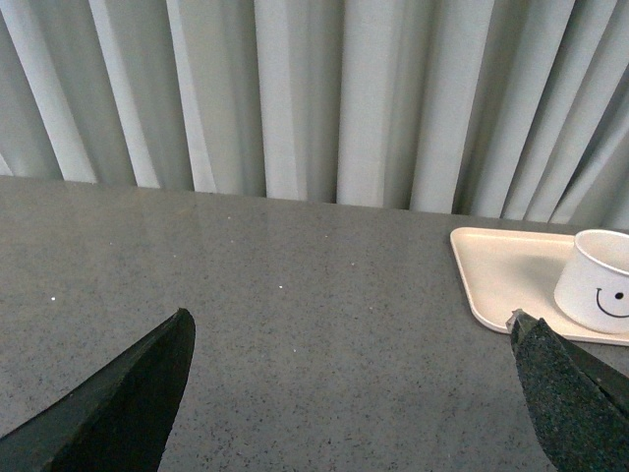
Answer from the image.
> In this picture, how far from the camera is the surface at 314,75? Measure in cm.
59.6 centimeters or so.
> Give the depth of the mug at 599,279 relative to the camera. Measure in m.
The mug at 599,279 sits about 0.402 meters away.
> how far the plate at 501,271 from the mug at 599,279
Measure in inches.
I'd say 5.2 inches.
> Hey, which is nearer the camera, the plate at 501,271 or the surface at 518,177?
The plate at 501,271 is in front.
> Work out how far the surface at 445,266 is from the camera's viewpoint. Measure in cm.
Maybe 53.6 centimeters.
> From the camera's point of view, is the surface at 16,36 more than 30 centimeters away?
Yes.
